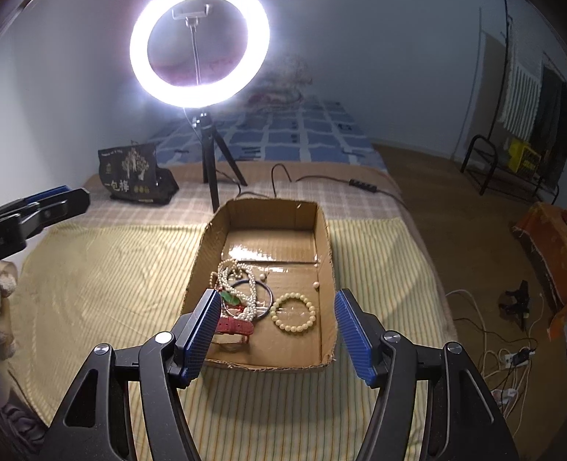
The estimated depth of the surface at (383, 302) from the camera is 11.8 inches.
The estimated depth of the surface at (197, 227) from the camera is 15.8 inches.
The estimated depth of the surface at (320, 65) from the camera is 48.1 inches.
